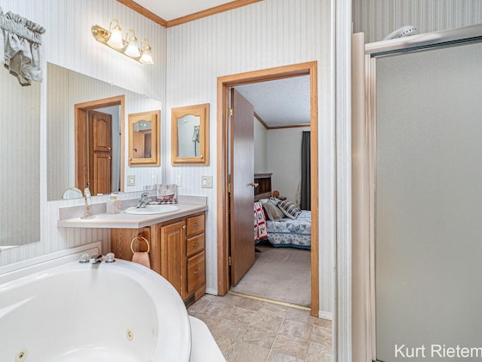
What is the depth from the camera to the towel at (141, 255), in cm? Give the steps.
Edge pixels: (141, 235), (141, 265)
Real size across the line of sight: about 21.1 cm
Size in the image = 265 - 235 = 30 px
Focal length: about 260 px
Depth = focal length * real size / size in the image = 260 * 21.1 / 30 = 182.9 cm
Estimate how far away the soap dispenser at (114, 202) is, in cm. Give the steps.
Edge pixels: (113, 193), (113, 213)
Real size across the line of sight: about 16.2 cm
Size in the image = 213 - 193 = 20 px
Depth = focal length * real size / size in the image = 260 * 16.2 / 20 = 210.6 cm
